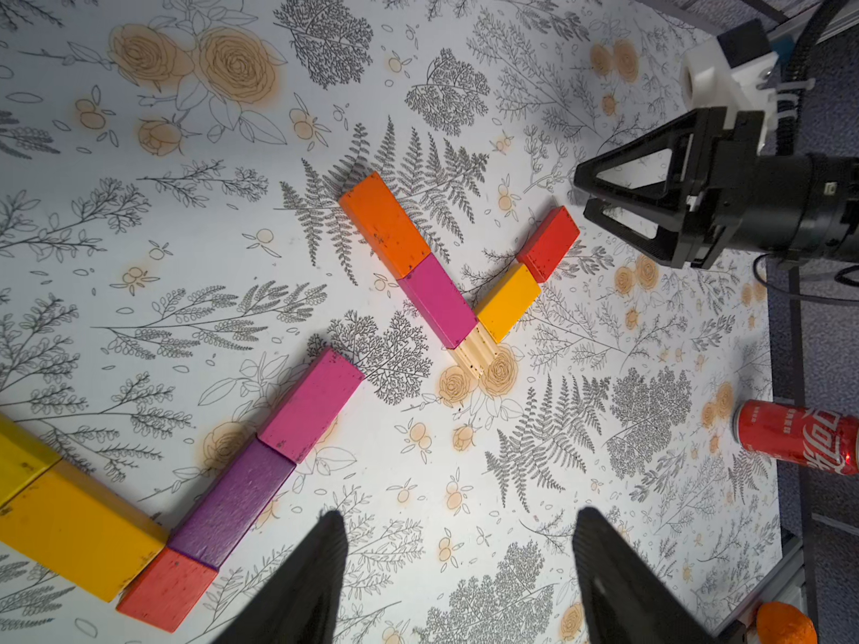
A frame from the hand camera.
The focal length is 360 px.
In order to align with the yellow block at column 70, row 524, should the arm translate left or right?
Answer: Left.
Is the orange block at column 370, row 204 inside 5 inches of the manipulator's finger tips? (Y/N)
Answer: N.
Is the yellow block at column 70, row 524 beyond where the jaws end up after a 0.76 inches advance along their pointing direction? (Y/N)
Answer: Y.
Move the jaws to point at the red block at column 549, row 242: how far each way? In inches, please.
Answer: 3.1 inches right / 0.2 inches up.
how far ahead of the gripper tips is the red block at column 549, row 242 along its axis
In inches, please.
Answer: Around 9.4 inches.
Say whether the purple block at column 220, row 519 is less than 10 inches from the pincer tips. (Y/N)
Answer: Y.
